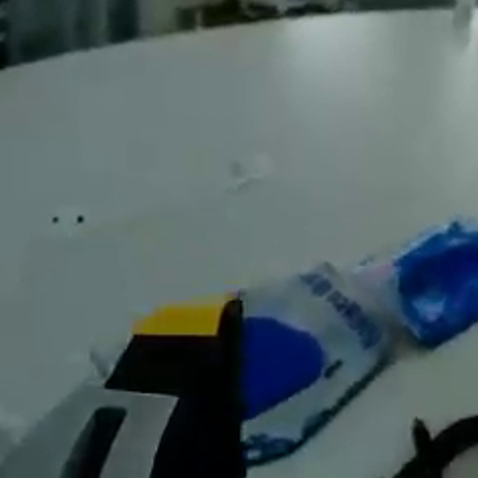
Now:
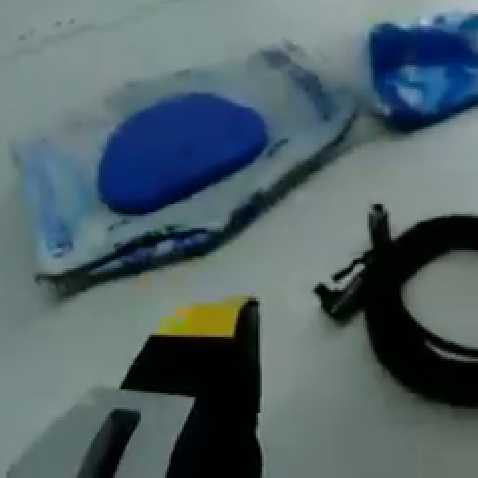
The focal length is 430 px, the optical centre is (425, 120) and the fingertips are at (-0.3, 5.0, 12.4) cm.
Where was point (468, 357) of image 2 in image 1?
out of view
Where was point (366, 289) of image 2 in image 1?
out of view
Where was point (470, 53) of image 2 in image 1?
out of view
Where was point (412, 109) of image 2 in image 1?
[438, 327]
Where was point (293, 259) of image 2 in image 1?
[355, 460]
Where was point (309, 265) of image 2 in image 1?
[369, 465]
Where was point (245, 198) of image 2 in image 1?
[313, 416]
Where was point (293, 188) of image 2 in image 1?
[349, 401]
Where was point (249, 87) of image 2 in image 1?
[300, 310]
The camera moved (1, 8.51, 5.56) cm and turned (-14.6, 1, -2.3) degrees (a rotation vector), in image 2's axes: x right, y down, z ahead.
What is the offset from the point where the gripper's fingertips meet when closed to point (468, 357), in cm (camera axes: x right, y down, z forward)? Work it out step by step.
In image 1: out of view, so can't triangulate
Estimated depth ≈ 16.8 cm
Right of the camera ≈ 1.9 cm
Down from the camera ≈ 10.4 cm
From the fingertips = (right, down, depth) - fingertips = (1.9, 10.4, 16.8) - (-0.3, 5.0, 12.4) = (2.2, 5.4, 4.4) cm
Between the fingers? no
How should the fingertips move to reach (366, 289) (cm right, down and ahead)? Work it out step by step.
In image 1: out of view, so can't triangulate
Estimated depth ≈ 18.5 cm
Right of the camera ≈ -2.7 cm
Down from the camera ≈ 7.7 cm
From the fingertips = (right, down, depth) - fingertips = (-2.7, 7.7, 18.5) - (-0.3, 5.0, 12.4) = (-2.4, 2.7, 6.1) cm
Between the fingers? no
